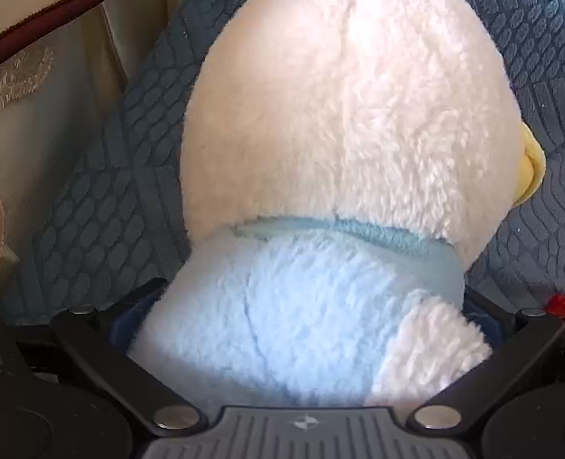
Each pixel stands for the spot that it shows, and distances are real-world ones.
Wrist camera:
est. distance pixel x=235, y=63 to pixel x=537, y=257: 22.1 centimetres
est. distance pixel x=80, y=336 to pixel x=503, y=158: 11.7 centimetres
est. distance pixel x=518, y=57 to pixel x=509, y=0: 4.0 centimetres
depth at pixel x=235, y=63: 11.8 centimetres
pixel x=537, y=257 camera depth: 24.3 centimetres
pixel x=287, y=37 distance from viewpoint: 11.5 centimetres
